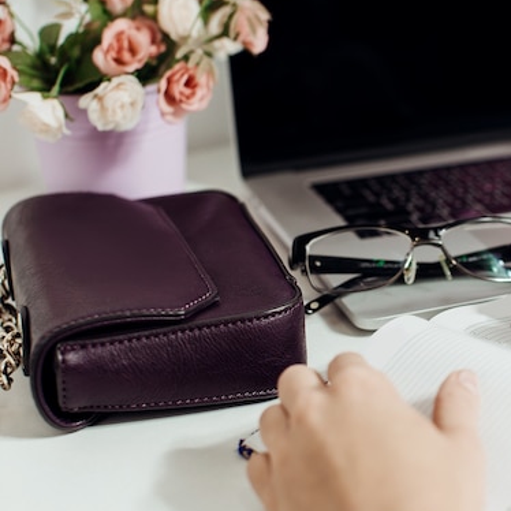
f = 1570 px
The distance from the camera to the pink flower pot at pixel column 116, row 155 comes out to 92.7 cm.
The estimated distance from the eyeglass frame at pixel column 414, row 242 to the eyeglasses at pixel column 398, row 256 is 2.7 cm.
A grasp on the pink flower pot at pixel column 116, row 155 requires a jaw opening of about 8.7 cm.
